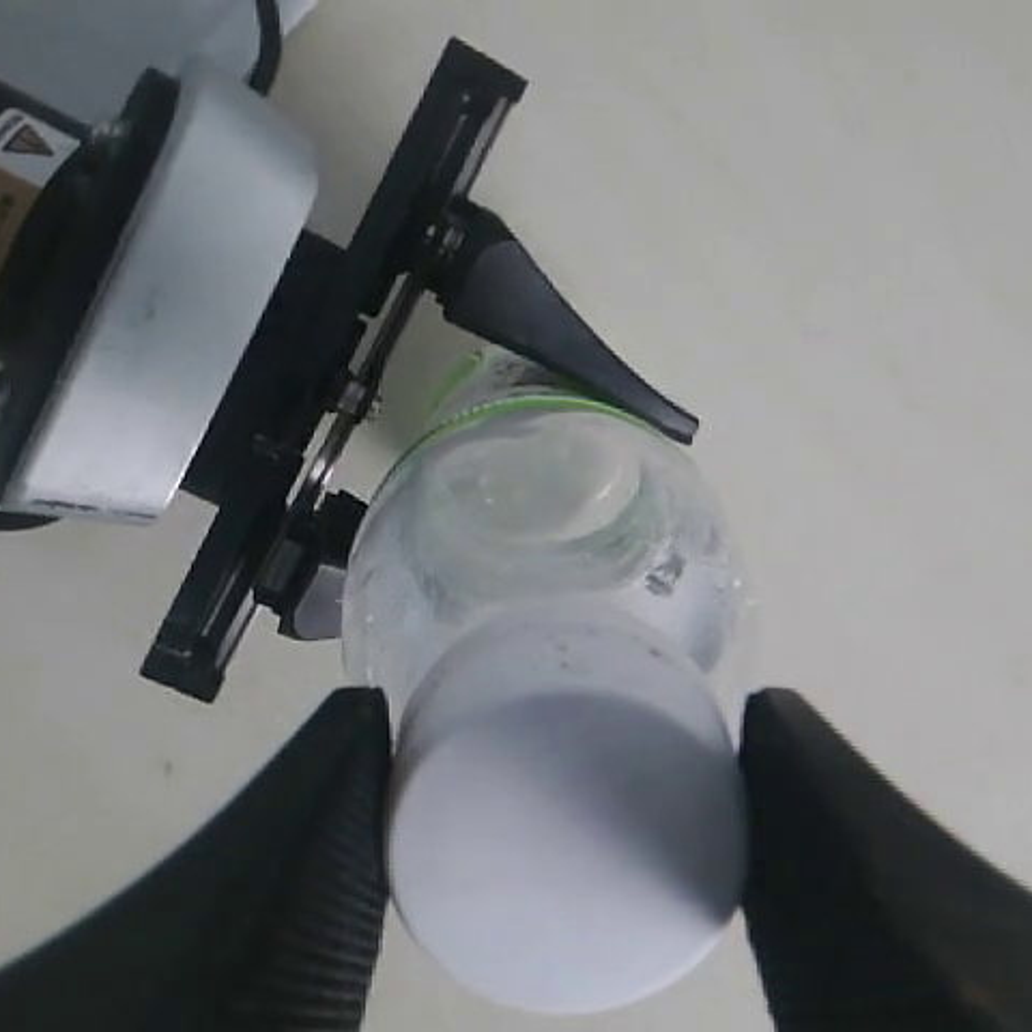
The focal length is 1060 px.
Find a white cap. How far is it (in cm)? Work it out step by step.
Pixel: (538, 736)
Opposite edges: (392, 810), (742, 810)
Span in the image = 742 - 392 = 350 px
True span ≈ 3.3 cm
Depth = focal length * true span / span in the image = 1060 * 3.3 / 350 = 10.0 cm
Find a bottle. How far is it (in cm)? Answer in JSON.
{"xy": [527, 826], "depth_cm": 8.7}
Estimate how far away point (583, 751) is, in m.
0.10
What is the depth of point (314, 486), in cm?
24.4
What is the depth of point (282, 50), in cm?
31.6
